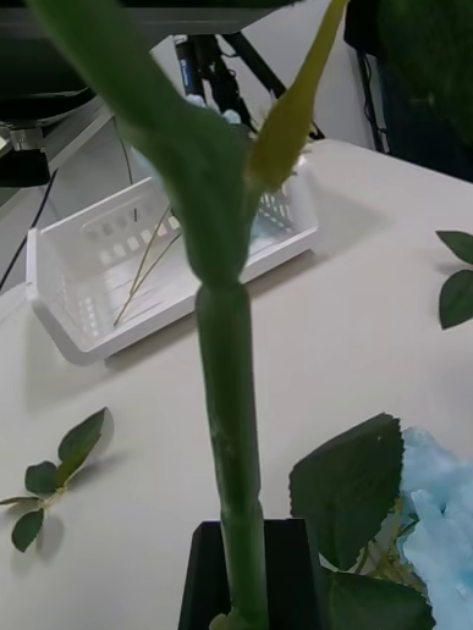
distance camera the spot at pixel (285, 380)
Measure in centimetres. Around 46.6 centimetres.
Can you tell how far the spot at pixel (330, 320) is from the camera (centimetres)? Around 51.0 centimetres.
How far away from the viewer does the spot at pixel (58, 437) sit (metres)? Around 0.518 metres.
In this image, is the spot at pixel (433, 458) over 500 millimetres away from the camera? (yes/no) No.
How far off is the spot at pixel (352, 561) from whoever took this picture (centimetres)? Around 26.7 centimetres.
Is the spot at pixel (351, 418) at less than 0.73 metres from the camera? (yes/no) Yes.
